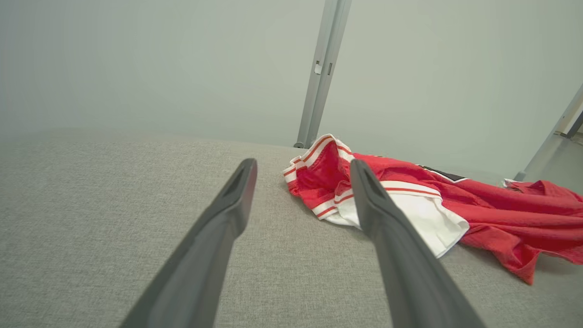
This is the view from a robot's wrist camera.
Q: What is the distance between the spot at pixel <385, 115> and the spot at pixel <101, 243>, measured point to point?
Options: 53 centimetres | 35 centimetres | 79 centimetres
A: 79 centimetres
Q: Give me the range from the camera to the spot at pixel <59, 269>.
Options: 19 centimetres | 8 centimetres | 12 centimetres
A: 19 centimetres
Q: Report the depth value at the spot at pixel <519, 135>.
Options: 49 centimetres | 87 centimetres
A: 87 centimetres
Q: Okay, the spot at pixel <549, 319> versus the spot at pixel <385, 115>: which one's closer to the camera?
Options: the spot at pixel <385, 115> | the spot at pixel <549, 319>
A: the spot at pixel <549, 319>
Q: Given the spot at pixel <554, 245> and the spot at pixel <347, 308>, return the one farther from the camera.
Options: the spot at pixel <554, 245> | the spot at pixel <347, 308>
A: the spot at pixel <554, 245>
Q: What distance is the spot at pixel <101, 243> from the camera at?
Options: 9 centimetres | 22 centimetres | 5 centimetres | 14 centimetres
A: 22 centimetres
Q: The spot at pixel <347, 308> to the spot at pixel <554, 245>, how far?
Options: 61 centimetres | 132 centimetres | 29 centimetres
A: 29 centimetres
